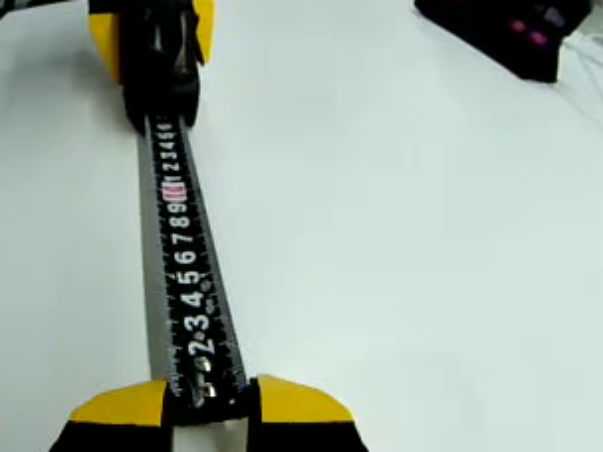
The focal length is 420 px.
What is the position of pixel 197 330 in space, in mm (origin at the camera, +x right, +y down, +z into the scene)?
(-34, 36, 135)

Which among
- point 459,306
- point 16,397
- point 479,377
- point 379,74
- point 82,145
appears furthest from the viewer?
point 379,74

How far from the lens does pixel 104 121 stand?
0.811 feet

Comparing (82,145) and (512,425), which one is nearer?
(512,425)

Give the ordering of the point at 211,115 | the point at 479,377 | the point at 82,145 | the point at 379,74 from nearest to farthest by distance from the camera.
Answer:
the point at 479,377, the point at 82,145, the point at 211,115, the point at 379,74

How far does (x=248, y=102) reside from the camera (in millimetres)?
285

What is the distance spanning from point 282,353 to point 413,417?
0.055 metres

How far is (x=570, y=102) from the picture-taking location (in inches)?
14.75

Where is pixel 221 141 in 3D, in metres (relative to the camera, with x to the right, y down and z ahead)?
(-0.048, -0.051, 0.247)

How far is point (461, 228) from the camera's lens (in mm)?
212

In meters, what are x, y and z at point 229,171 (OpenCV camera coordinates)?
(-0.040, -0.030, 0.227)

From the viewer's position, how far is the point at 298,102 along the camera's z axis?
0.293 m

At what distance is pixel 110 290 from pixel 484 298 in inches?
6.46

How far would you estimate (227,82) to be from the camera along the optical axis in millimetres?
306

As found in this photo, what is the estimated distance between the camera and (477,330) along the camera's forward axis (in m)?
0.167

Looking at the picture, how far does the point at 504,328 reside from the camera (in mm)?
168

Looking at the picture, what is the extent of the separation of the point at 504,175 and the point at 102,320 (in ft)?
0.809

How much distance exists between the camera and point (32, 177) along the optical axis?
0.654ft

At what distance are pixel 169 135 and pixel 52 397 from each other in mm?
149

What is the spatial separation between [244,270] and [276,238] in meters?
0.024

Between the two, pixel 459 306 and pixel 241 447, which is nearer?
pixel 241 447

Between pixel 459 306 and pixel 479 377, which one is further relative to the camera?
pixel 459 306

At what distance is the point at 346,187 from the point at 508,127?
0.574ft
